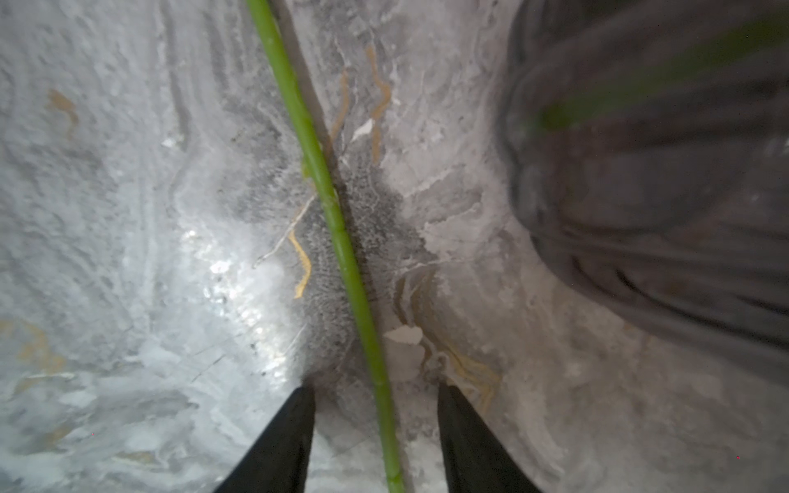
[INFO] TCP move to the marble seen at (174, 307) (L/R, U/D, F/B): 7cm to the left, 3cm up and 1cm forward
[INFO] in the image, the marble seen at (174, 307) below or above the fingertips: above
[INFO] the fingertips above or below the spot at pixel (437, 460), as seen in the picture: above
